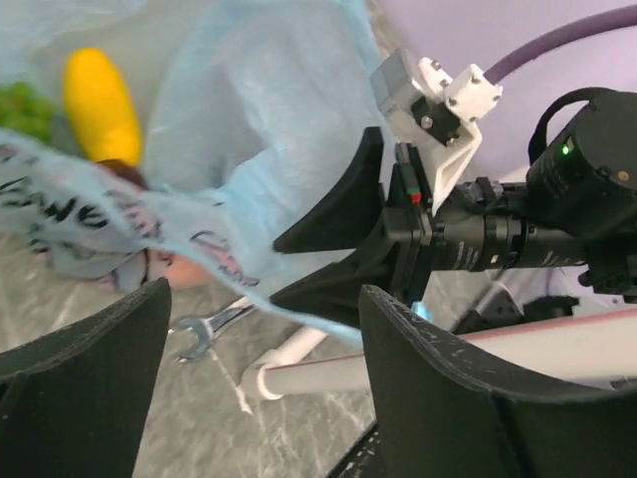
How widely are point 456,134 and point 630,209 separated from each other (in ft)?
0.285

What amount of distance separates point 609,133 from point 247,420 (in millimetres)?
367

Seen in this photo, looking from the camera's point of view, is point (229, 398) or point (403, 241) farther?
point (229, 398)

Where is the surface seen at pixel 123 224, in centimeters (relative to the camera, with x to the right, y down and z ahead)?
(-11.4, -0.8, 24.2)

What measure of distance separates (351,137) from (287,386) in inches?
8.05

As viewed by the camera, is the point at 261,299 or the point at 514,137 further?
the point at 514,137

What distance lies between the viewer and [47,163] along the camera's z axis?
226 mm

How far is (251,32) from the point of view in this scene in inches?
12.61

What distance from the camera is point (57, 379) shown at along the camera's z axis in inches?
2.75

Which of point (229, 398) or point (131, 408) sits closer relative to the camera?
point (131, 408)

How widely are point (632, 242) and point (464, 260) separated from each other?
88 millimetres

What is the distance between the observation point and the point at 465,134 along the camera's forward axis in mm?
218

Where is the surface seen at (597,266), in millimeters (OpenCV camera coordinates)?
(167, 17, 271)

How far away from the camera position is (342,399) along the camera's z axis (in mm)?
485

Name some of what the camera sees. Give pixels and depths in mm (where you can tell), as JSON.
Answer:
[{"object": "film", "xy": [180, 272]}, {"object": "bag", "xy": [259, 130], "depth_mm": 332}]

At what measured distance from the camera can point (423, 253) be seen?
0.239 meters

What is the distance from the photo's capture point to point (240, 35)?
329mm

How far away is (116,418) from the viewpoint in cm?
9.6
